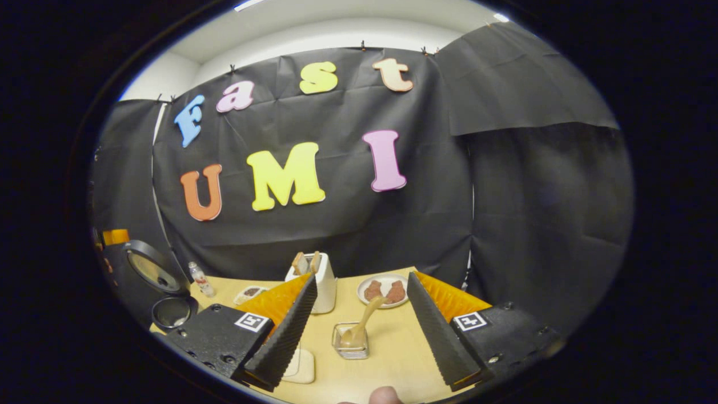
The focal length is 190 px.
The z-distance from the camera to the plate near x=385, y=290 is 0.57m.
The distance from the camera to pixel x=402, y=151 is 0.83m.
In camera coordinates, the toaster near x=322, y=283 has a depth of 0.47m.
The camera sees pixel x=248, y=279 at a depth of 0.76m.
Pixel x=427, y=183 and the wooden spoon near x=370, y=309 differ in depth, and the closer of them is the wooden spoon near x=370, y=309.
Measured point to point, the plate near x=385, y=290 and the chopstick holder near x=350, y=340 are 0.30m apart.
Measured point to point, the wooden spoon near x=370, y=309 and the toaster near x=322, y=283 are 0.19m apart.
The chopstick holder near x=350, y=340 lies at roughly 0.29m from the camera.
